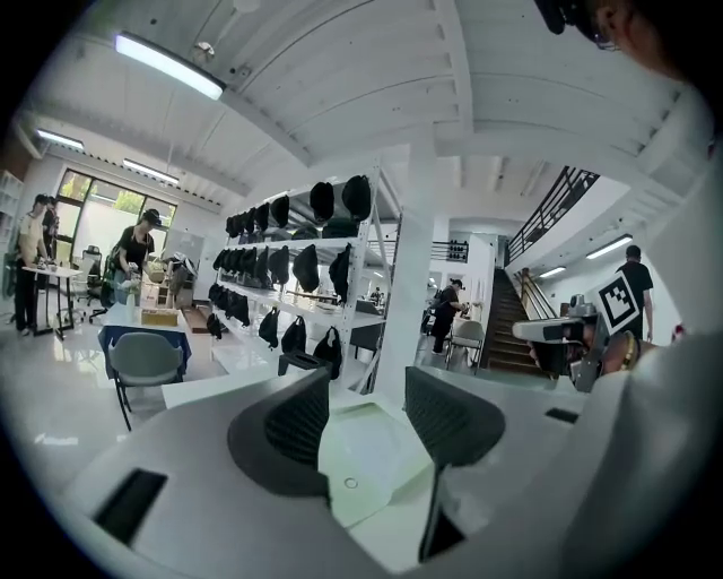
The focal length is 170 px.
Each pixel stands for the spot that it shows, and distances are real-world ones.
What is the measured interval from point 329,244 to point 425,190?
88.8 centimetres

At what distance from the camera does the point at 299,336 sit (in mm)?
857

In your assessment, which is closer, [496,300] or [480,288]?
[496,300]

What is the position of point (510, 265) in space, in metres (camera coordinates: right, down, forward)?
(4.981, -0.691, 4.759)

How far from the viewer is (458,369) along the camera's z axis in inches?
91.43

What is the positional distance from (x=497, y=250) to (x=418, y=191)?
270.19 inches

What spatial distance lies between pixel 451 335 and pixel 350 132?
2977 mm

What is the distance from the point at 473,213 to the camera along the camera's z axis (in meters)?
5.497

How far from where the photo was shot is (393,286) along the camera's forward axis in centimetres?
118.5

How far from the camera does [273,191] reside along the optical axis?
2.505m

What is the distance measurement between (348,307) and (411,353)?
24.61 inches

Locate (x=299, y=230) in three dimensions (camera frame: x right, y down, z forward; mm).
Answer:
(-573, -491, 1417)

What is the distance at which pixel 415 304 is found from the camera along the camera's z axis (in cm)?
113.5

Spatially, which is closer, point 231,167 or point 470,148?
point 470,148

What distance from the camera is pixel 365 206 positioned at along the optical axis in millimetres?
809

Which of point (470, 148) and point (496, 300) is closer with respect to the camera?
point (470, 148)

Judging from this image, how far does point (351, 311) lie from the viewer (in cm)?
80.2
